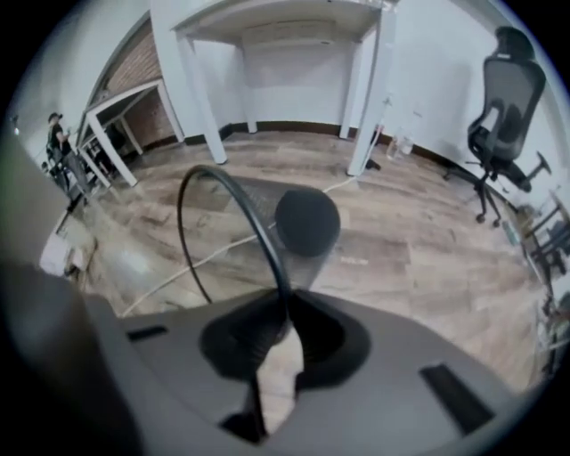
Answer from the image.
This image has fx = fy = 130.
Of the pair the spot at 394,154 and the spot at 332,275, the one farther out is the spot at 394,154.
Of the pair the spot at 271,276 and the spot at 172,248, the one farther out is the spot at 172,248.
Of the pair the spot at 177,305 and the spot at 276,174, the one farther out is the spot at 276,174.
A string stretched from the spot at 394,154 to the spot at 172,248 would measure 132.7 centimetres.
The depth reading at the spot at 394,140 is 67.0 centimetres.
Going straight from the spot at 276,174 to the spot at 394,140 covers 83.5 centimetres.
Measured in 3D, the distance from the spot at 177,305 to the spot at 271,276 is 31.9 centimetres.
